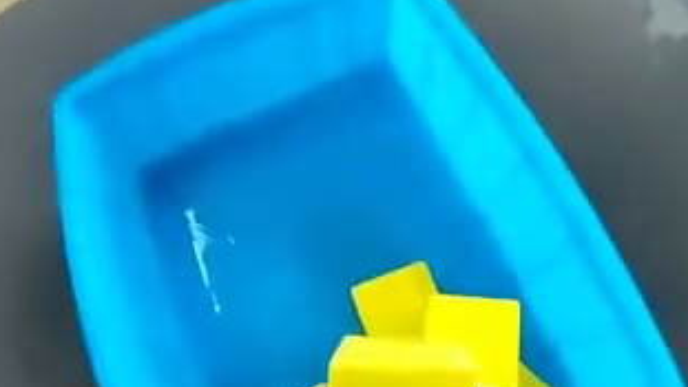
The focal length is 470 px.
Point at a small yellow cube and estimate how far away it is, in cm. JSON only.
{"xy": [392, 299], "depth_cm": 17.1}
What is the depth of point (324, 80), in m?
0.232
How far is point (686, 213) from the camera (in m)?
0.225
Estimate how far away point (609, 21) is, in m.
0.271
